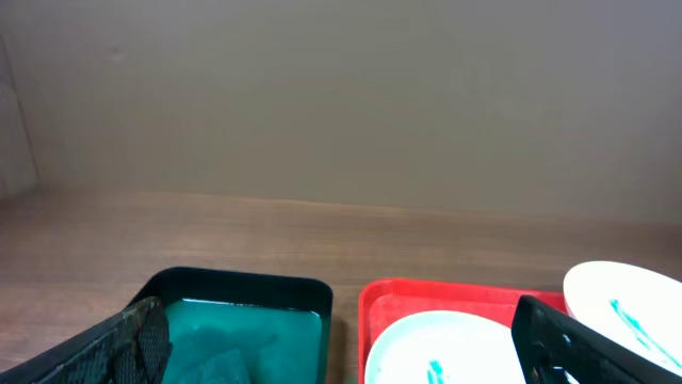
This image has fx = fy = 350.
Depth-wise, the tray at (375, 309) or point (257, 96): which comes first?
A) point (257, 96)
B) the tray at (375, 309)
B
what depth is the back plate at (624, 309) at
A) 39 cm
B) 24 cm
A
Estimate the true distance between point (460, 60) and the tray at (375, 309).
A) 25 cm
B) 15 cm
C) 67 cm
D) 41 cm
D
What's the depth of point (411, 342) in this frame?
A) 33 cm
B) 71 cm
A
